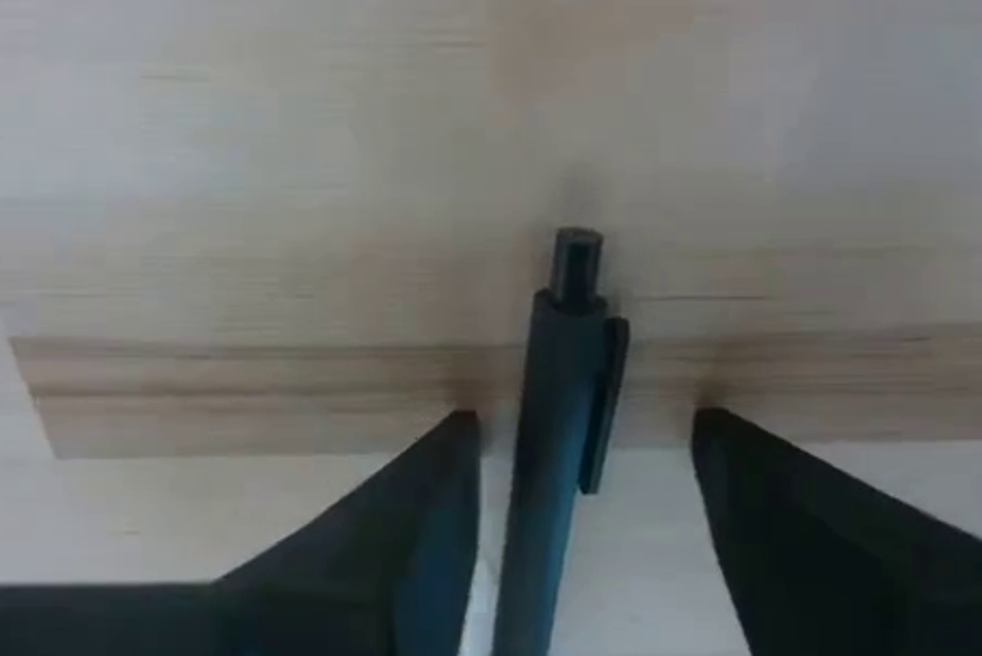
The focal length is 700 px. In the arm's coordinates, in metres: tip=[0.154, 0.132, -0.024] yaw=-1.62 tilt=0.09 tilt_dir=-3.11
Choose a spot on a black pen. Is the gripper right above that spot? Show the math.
Black pen: pixel (554, 462)
Going straight down, the gripper lands at: (590, 432)
Error right in the picture ≈ -0.007 m
Error up in the picture ≈ 0.005 m (measured parallel to the ground, though from here the point appears below the landing spot)
Picture right, in the arm's axes = (cos(yaw), sin(yaw)) = (cos(-1.62), sin(-1.62)) = (-0.049, -0.999)
Picture up, in the arm's axes = (-sin(yaw), cos(yaw)) = (0.999, -0.049)
Move = error right × picture right + error up × picture up = -0.007 × (-0.049, -0.999) + 0.005 × (0.999, -0.049) = (0.005, 0.007) m
Goal = tip + move = (0.154, 0.132) + (0.005, 0.007) = (0.159, 0.139) m
Length of the move = √(0.005² + 0.007²) = 0.009 m
Lined up (within 0.02 m)? 0.009 < 0.02, so yes
